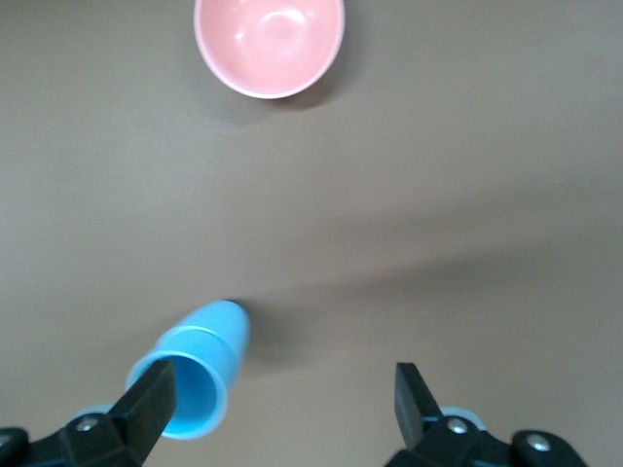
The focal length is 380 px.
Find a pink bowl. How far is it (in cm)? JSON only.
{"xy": [269, 49], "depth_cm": 38.3}
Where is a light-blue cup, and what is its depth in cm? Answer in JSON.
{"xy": [206, 344], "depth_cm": 32.8}
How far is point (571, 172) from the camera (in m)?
0.403
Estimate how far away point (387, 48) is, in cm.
38.9
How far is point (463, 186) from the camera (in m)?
0.411
